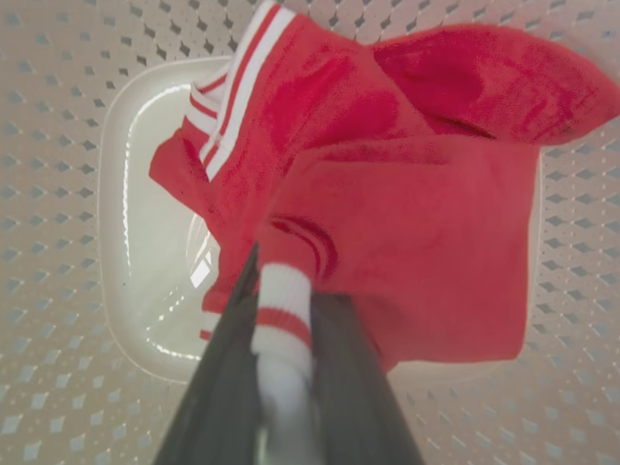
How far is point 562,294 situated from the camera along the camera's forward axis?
0.713 ft

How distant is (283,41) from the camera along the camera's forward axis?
15.2 centimetres

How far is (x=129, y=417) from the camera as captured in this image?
0.185 m

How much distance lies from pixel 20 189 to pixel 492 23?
212 mm

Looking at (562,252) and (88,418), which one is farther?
(562,252)

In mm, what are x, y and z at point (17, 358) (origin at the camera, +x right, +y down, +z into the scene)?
(-120, 52, 149)

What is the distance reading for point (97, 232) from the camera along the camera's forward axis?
201 millimetres

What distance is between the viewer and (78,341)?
18.3 centimetres

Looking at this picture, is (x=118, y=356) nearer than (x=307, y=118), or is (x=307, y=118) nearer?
(x=307, y=118)

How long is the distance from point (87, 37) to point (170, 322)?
0.157m

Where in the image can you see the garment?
[422, 225]

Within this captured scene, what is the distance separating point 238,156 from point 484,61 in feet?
0.394

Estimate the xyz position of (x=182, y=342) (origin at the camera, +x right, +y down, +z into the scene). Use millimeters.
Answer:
(-78, 67, 230)

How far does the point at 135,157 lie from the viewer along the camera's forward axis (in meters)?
0.219

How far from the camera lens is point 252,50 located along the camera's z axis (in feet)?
0.512

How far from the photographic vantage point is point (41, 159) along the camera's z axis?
159mm
